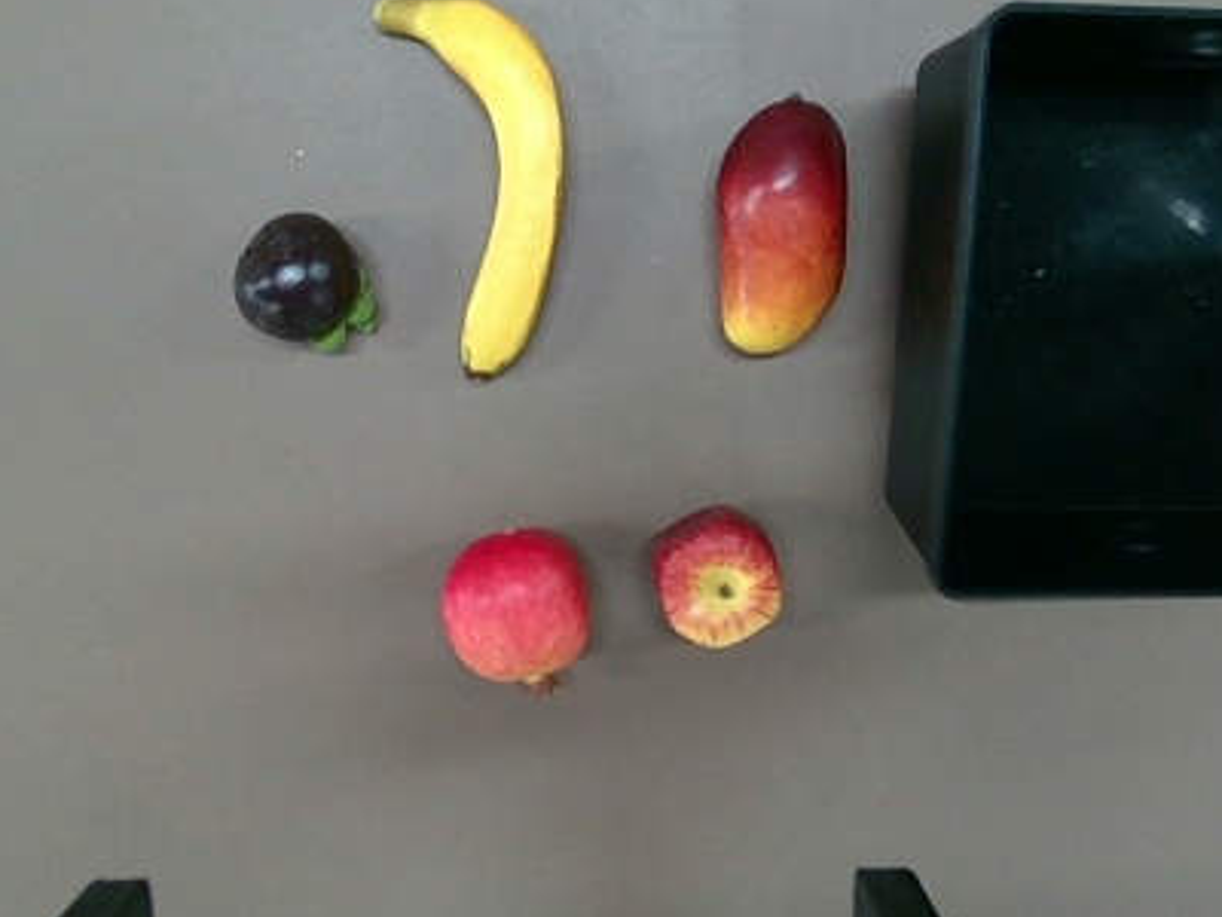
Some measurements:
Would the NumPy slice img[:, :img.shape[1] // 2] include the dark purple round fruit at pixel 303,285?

yes

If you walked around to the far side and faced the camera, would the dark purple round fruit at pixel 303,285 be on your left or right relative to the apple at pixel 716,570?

right

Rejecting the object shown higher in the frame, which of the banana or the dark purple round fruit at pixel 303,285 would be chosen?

the dark purple round fruit

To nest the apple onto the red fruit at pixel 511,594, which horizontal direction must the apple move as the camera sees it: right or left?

left

